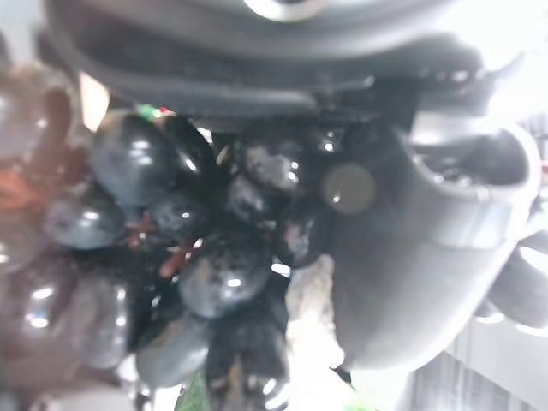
Question: What's the depth to point [346, 165]? In mm, please.
Answer: About 65 mm from the camera.

Question: What's the depth to point [50, 376]? In mm, please.
Answer: About 115 mm from the camera.

Question: What's the depth to point [106, 320]? In mm, please.
Answer: About 67 mm from the camera.

Question: What's the depth to point [83, 312]? In mm, please.
Answer: About 71 mm from the camera.

